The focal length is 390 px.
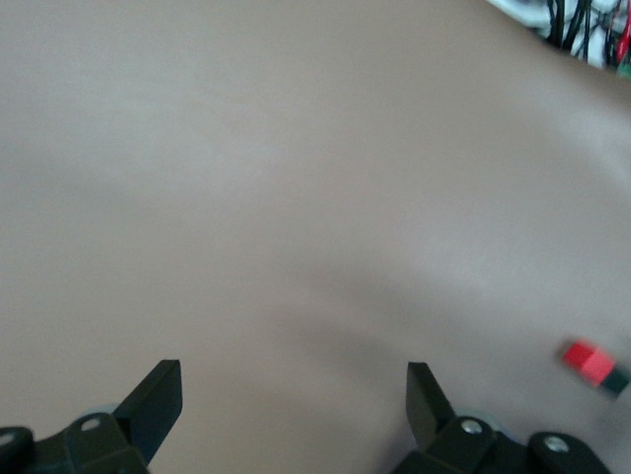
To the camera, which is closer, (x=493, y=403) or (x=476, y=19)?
(x=476, y=19)

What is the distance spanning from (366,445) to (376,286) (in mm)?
216

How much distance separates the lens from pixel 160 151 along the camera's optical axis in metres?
0.454

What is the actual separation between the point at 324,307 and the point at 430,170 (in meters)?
0.217

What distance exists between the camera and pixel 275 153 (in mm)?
462

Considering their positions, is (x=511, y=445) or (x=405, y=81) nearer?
(x=511, y=445)

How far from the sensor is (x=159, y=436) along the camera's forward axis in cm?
13.2

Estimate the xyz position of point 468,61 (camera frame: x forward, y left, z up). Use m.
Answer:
(0.471, -0.188, 0.216)

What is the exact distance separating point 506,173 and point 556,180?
0.069 meters

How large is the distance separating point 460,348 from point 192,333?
34.5 cm

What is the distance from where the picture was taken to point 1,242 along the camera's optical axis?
17.78 inches

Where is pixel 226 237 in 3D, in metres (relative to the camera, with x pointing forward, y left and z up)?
(0.468, 0.108, -0.001)

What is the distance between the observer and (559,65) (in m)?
0.480

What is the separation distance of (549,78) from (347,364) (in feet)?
1.458

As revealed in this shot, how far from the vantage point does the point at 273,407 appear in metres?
0.491

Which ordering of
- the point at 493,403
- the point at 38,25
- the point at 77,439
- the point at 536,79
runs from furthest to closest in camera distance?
1. the point at 493,403
2. the point at 536,79
3. the point at 38,25
4. the point at 77,439

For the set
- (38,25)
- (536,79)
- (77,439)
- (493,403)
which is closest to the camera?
(77,439)

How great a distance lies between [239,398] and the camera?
1.597 feet

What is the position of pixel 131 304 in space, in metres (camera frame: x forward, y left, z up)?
(0.468, 0.225, -0.083)

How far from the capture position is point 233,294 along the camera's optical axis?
47.5cm

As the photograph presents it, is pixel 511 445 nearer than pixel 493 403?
Yes

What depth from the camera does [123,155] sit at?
0.451 metres

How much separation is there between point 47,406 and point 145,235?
247 mm
